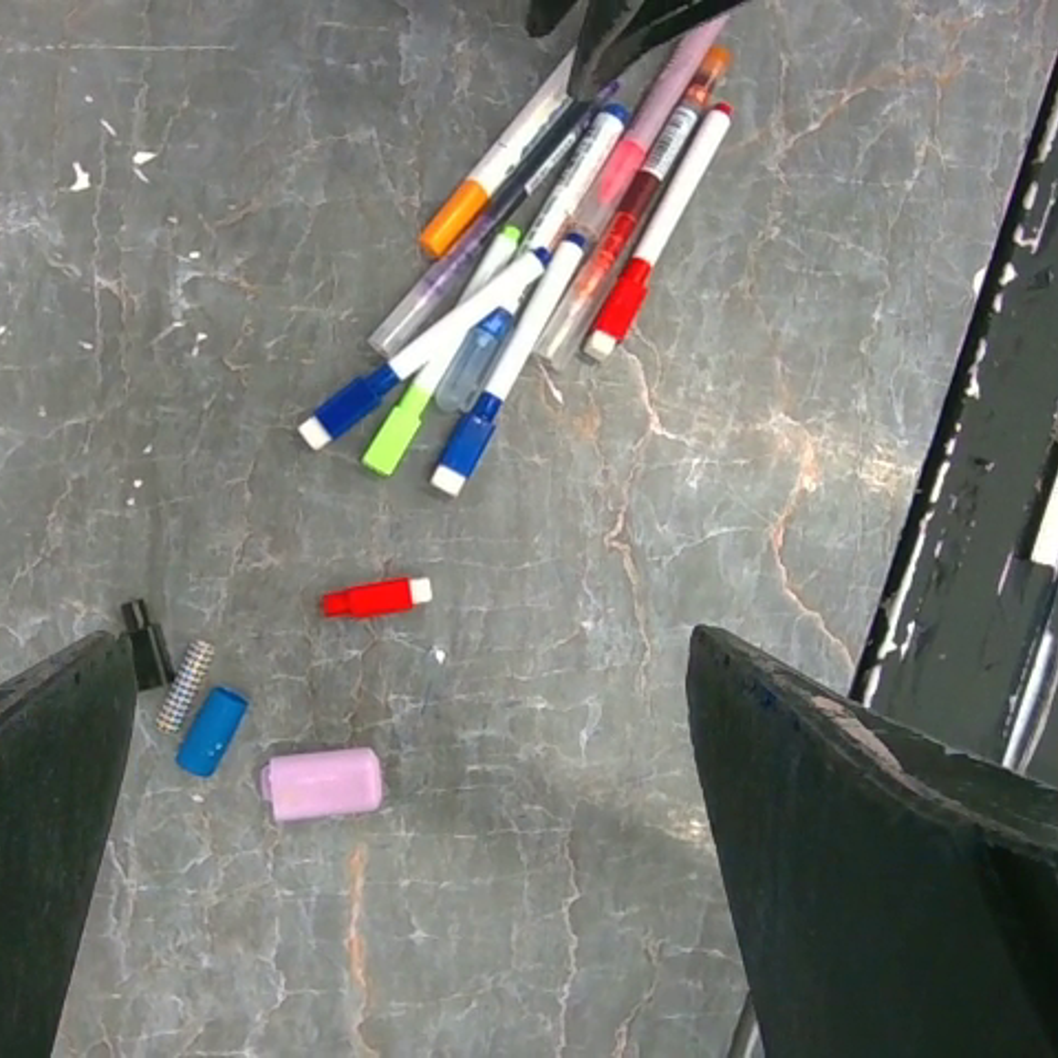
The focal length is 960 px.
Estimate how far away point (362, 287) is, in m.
0.367
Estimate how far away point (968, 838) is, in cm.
7.3
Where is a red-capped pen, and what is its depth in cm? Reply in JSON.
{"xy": [627, 296], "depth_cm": 36.0}
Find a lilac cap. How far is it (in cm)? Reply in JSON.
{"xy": [316, 783], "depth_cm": 34.6}
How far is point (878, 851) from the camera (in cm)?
8.6
